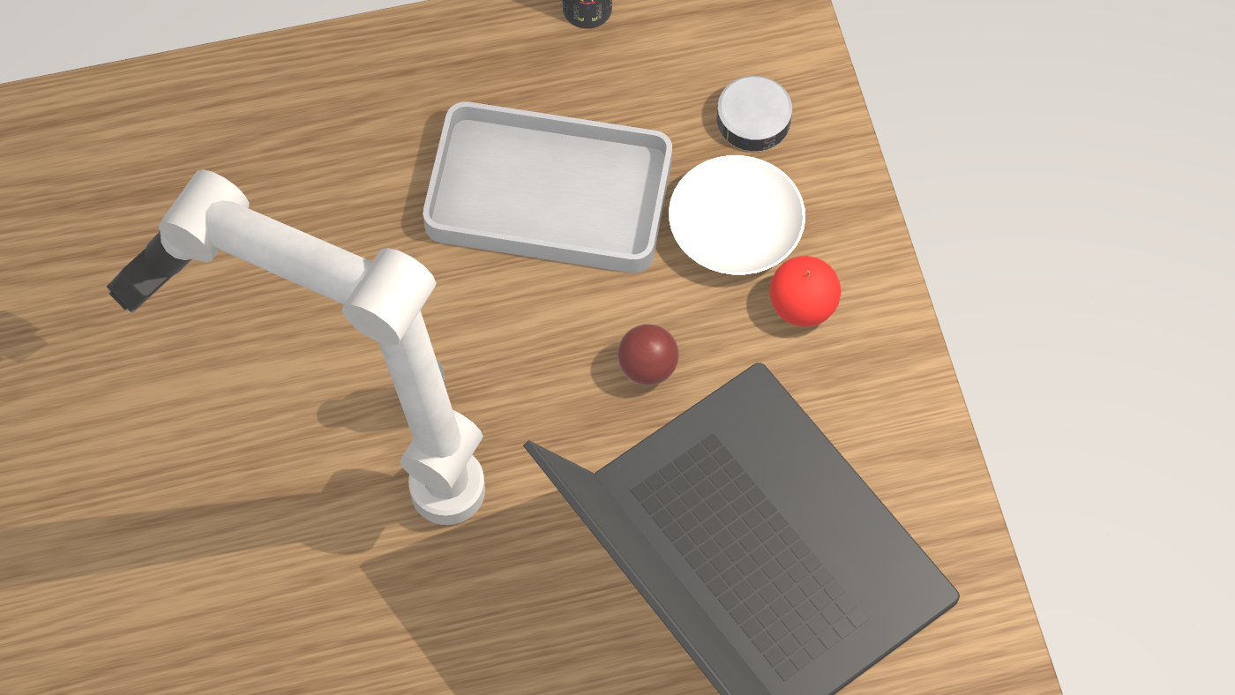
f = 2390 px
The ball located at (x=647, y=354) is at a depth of 2.5m.
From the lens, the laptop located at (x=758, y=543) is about 2.5m away.
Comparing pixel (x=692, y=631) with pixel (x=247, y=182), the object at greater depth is pixel (x=247, y=182).
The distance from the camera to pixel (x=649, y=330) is 2.6m.
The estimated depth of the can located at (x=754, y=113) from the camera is 2.7m.
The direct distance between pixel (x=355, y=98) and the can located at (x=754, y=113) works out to 0.5m.
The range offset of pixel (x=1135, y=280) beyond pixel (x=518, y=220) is 1.0m.
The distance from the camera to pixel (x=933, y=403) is 2.6m.
